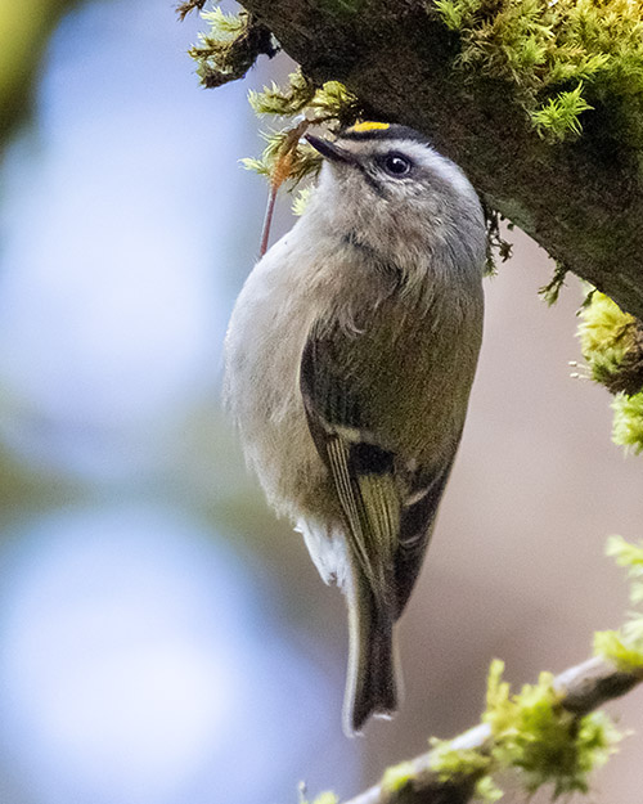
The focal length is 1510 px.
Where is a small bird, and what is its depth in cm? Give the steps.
Position in the image: (364, 374)
Edge pixels: (349, 730), (380, 122)
Apparent size = sqrt((380 - 349)**2 + (730 - 122)**2) = 609 px
Actual size ~ 10.1 cm
Depth = focal length * actual size / apparent size = 1510 * 10.1 / 609 = 25.0 cm
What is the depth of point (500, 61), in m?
0.206
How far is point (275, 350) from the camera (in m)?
0.255
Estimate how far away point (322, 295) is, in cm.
25.0
